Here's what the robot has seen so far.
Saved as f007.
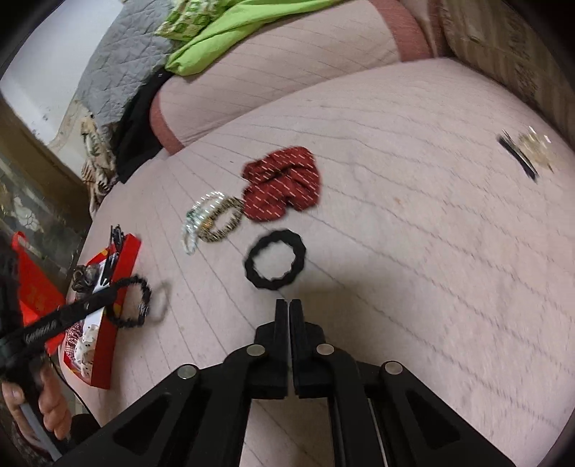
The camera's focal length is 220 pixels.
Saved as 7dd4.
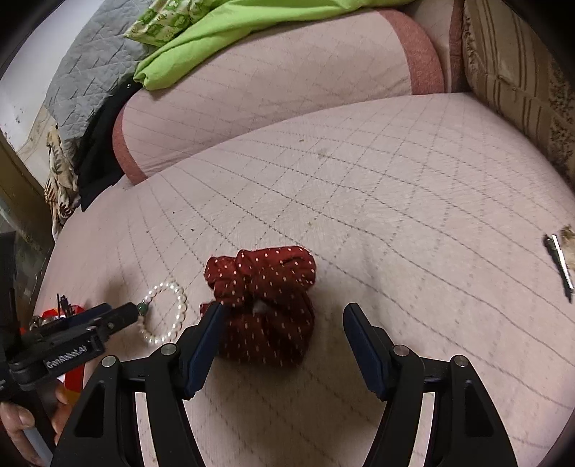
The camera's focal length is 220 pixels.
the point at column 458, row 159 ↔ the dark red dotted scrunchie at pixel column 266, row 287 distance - 22.9 centimeters
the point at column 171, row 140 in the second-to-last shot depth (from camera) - 53.2 centimeters
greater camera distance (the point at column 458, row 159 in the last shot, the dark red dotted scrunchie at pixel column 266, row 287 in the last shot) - the point at column 458, row 159 in the last shot
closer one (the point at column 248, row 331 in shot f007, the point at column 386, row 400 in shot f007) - the point at column 386, row 400 in shot f007
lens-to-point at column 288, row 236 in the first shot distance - 19.3 centimeters
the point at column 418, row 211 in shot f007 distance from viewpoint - 14.4 centimeters
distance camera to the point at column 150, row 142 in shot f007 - 59.1 centimeters
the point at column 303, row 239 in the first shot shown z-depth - 18.4 centimeters
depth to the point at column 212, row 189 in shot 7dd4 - 26.5 centimeters
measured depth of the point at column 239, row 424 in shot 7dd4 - 11.0 centimeters
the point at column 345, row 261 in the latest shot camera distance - 15.3 centimeters
